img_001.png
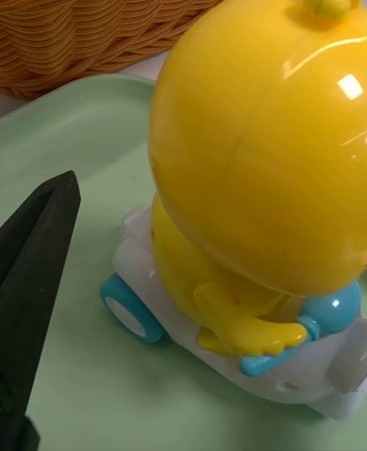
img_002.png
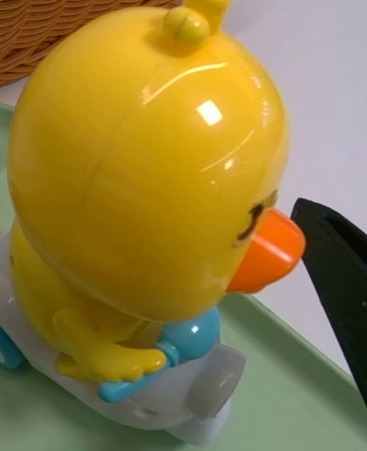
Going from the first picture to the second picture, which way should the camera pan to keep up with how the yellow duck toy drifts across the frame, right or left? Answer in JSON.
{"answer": "left"}
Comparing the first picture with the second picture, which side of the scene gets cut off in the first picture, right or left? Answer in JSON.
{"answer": "right"}
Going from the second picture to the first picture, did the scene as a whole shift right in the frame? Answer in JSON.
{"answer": "yes"}
